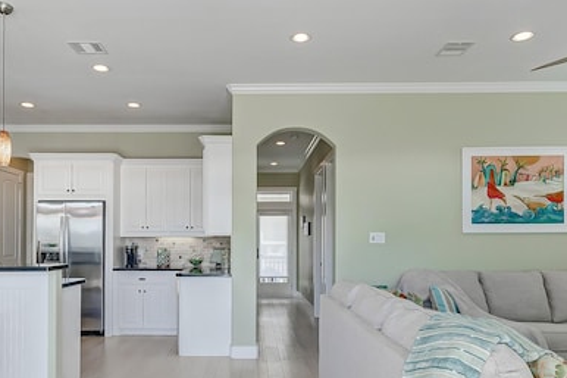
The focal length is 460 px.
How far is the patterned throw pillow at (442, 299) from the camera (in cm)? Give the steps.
Edge pixels: (429, 299), (455, 299)
Real size: about 22.5 cm
Size in pixels = 455 - 429 = 26 px
Distance = focal length * real size / size in pixels = 460 * 22.5 / 26 = 398.1 cm
